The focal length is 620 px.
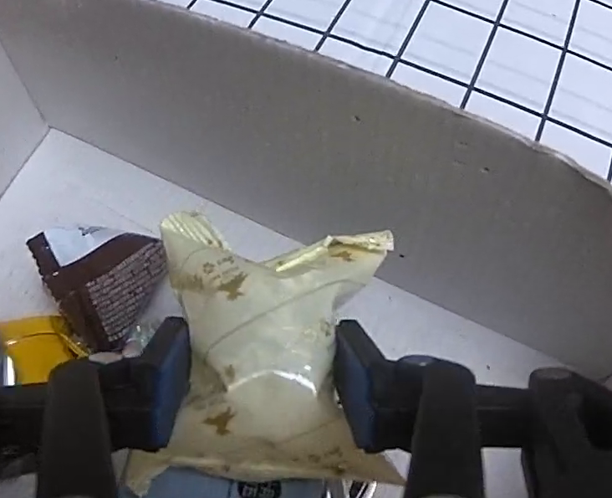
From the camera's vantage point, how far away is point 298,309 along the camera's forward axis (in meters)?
0.131

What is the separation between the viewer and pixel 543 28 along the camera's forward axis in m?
0.297

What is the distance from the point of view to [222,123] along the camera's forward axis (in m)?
0.208

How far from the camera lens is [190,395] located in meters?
0.125

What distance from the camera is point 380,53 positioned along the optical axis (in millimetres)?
293

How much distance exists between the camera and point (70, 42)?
20.6cm

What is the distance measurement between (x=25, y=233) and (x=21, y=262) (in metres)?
0.014

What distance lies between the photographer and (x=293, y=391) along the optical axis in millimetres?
123

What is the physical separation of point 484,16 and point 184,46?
0.189m

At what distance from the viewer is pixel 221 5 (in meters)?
0.313

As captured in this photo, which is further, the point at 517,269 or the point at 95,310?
the point at 95,310

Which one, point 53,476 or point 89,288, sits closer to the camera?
point 53,476

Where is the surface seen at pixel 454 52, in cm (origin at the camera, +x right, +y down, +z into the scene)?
(7.5, -9.6, 29.2)

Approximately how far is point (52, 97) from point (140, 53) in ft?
0.259

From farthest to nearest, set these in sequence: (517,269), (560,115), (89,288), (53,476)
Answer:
(560,115), (89,288), (517,269), (53,476)

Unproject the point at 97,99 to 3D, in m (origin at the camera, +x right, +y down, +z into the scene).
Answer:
(-0.083, -0.059, 0.233)

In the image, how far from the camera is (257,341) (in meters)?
0.127

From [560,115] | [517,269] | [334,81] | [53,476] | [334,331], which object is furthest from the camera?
[560,115]

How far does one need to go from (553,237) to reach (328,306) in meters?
0.074

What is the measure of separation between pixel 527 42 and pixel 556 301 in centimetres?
16.1

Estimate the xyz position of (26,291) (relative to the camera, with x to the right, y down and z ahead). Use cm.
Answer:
(-12.0, 2.0, 25.0)

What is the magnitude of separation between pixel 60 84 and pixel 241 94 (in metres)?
0.096

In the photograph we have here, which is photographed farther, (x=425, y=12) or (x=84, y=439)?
(x=425, y=12)
